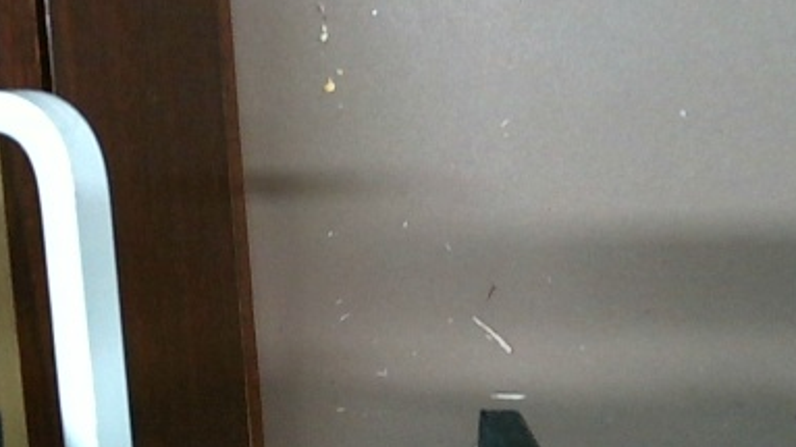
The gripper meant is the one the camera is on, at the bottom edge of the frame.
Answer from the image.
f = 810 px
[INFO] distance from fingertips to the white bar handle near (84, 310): 5 centimetres
